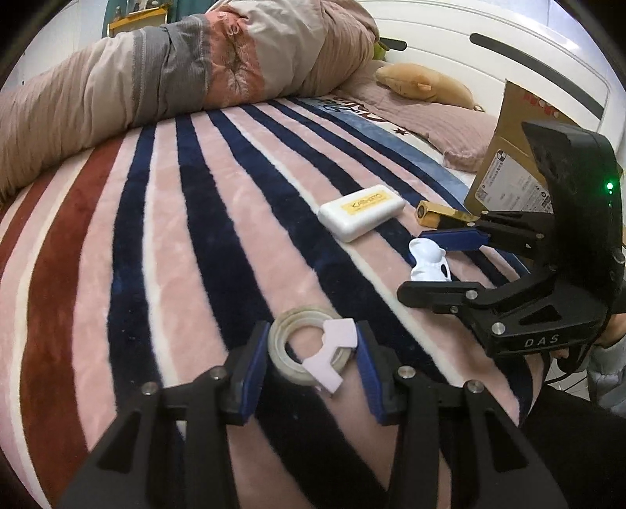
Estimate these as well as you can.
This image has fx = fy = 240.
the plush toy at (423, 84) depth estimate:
363 millimeters
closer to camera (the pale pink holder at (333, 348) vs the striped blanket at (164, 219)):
the pale pink holder
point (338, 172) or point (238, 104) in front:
point (338, 172)
